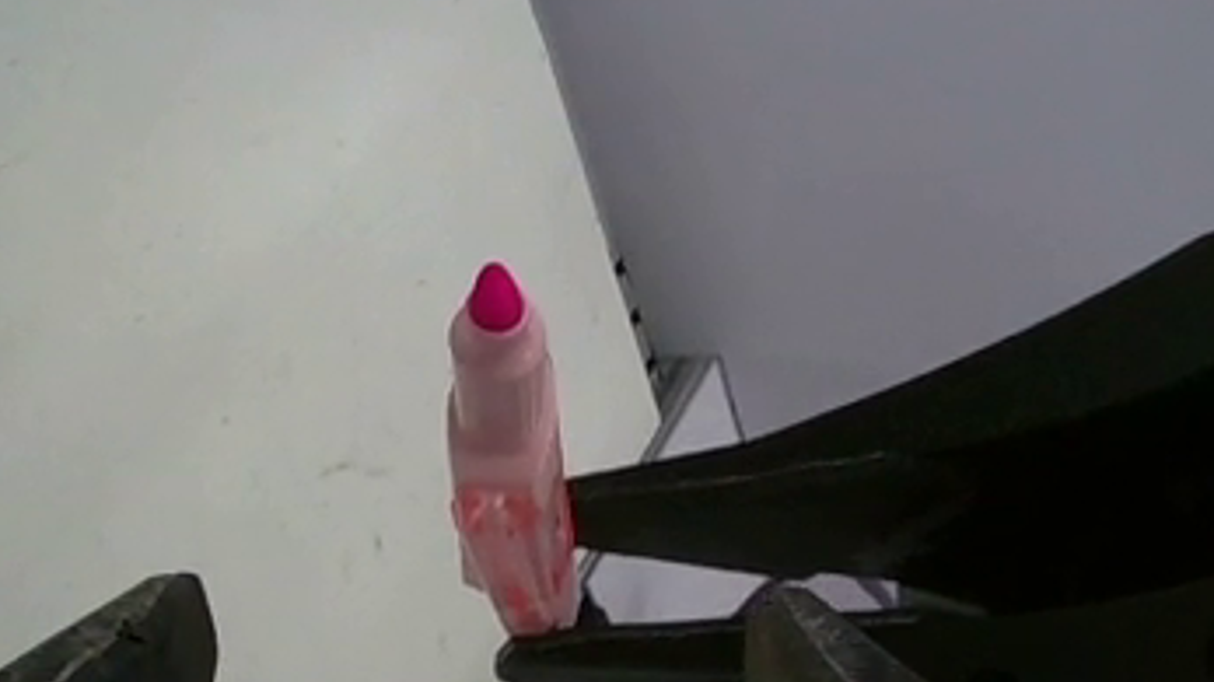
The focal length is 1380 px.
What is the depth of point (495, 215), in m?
0.572
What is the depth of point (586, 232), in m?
0.645
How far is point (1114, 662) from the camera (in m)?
0.178
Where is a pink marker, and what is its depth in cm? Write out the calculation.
Pixel: (505, 456)
Opposite edges: (449, 456), (557, 443)
Size in pixels = √((557 - 449)² + (456 - 443)²) = 109 px
Real size ≈ 1.3 cm
Depth = focal length × real size / size in pixels = 1380 × 1.3 / 109 = 16.5 cm
